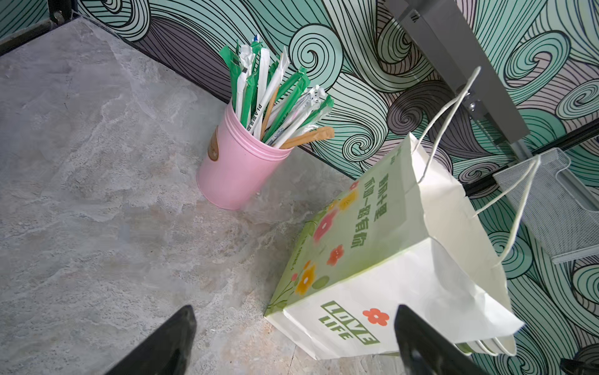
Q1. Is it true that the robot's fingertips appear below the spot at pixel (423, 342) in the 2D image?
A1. no

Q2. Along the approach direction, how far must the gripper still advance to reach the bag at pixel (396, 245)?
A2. about 8 cm

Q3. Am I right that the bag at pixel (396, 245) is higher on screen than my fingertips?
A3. yes

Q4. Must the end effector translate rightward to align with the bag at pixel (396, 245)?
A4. yes

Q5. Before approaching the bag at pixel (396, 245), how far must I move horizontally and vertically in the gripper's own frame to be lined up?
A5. 8 cm right, then 3 cm down

